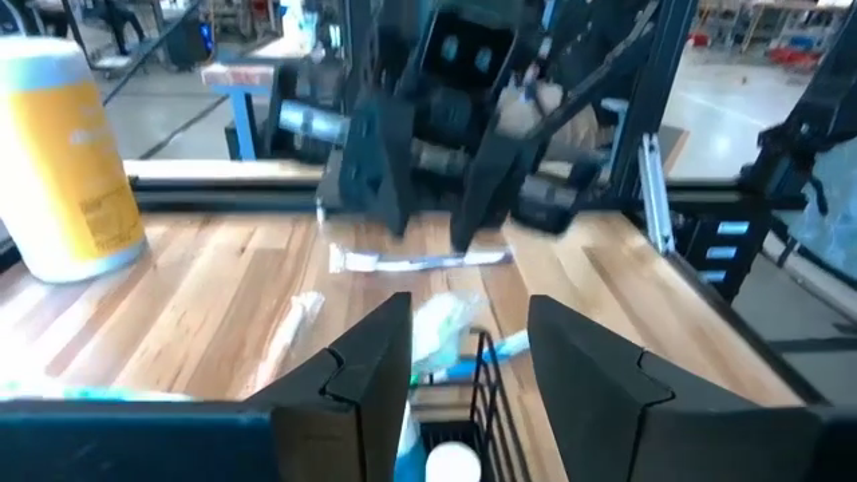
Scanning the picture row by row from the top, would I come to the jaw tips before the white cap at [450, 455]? Yes.
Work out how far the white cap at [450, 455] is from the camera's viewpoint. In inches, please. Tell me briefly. About 7.1 inches.
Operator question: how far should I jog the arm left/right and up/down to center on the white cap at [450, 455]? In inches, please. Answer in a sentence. Jog 0.1 inches to the left and 3.5 inches down.
